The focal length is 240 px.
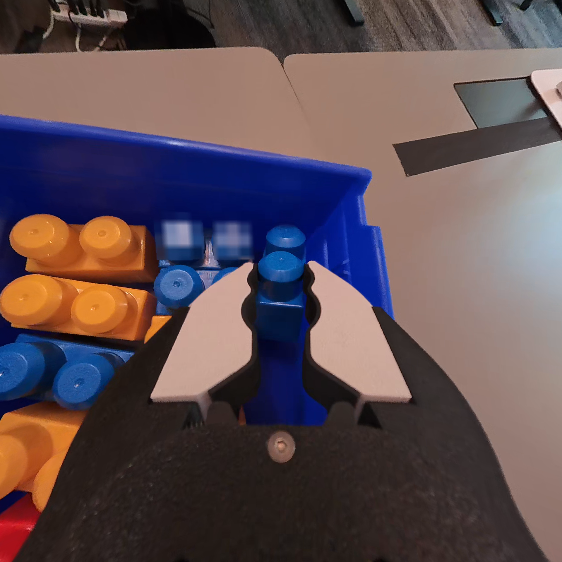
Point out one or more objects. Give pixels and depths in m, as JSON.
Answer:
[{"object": "blue one-stud block", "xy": [279, 316], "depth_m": 0.144}, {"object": "blue bin", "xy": [212, 182], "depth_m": 0.133}, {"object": "dark strip", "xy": [474, 149], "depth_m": 0.339}]

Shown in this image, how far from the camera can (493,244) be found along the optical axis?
0.990 feet

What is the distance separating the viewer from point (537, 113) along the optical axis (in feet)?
1.31

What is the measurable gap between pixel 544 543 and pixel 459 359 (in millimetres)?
171

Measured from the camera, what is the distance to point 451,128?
0.34 metres

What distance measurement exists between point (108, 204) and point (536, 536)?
1.477 feet

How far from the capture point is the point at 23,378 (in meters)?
0.11

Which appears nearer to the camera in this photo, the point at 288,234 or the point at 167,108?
the point at 288,234

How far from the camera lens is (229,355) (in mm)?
74

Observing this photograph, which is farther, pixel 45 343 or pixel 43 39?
pixel 43 39

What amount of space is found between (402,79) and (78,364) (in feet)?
1.59

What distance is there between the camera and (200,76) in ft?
0.82

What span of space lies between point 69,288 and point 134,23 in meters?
1.47

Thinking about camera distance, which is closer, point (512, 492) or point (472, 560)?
point (472, 560)

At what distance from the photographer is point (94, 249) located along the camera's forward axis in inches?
5.24

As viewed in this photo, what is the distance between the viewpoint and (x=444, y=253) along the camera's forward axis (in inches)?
11.00

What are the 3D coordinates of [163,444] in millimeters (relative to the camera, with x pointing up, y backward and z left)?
(-34, -50, 25)

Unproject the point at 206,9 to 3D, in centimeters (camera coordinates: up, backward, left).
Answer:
(138.4, -120.1, 37.8)
